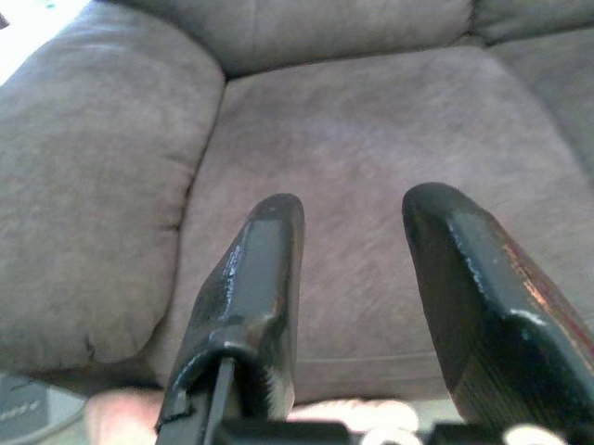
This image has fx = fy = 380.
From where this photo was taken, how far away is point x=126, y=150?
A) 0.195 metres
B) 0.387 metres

B) 0.387 metres

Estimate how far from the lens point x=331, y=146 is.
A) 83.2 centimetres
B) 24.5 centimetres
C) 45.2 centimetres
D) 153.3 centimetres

C) 45.2 centimetres

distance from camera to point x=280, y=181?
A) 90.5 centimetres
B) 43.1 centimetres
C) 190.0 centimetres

B) 43.1 centimetres

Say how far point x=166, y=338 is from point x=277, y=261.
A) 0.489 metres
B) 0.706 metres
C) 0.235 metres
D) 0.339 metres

D) 0.339 metres

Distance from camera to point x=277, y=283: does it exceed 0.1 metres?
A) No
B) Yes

A) No

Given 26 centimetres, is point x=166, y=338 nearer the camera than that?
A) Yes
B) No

B) No

